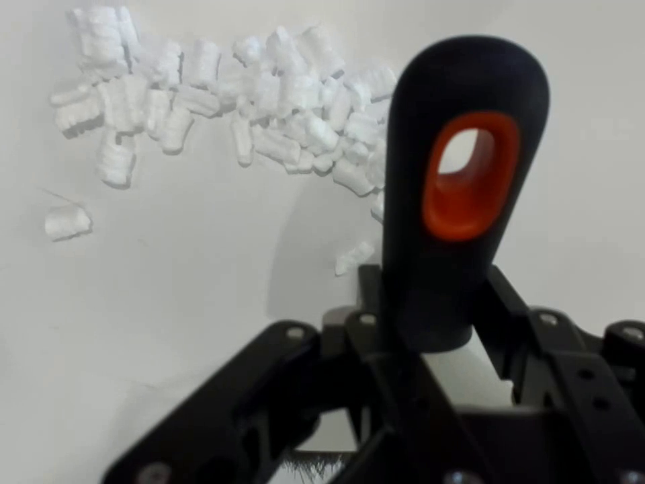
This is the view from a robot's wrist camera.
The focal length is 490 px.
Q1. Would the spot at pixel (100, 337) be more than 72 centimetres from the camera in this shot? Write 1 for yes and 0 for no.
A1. 0

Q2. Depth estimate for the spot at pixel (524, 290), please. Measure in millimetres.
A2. 341 millimetres

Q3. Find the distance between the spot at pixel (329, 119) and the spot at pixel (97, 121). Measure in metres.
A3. 0.145 metres

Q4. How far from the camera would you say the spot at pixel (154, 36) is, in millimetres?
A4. 304 millimetres

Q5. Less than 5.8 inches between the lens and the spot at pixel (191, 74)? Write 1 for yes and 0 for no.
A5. 0

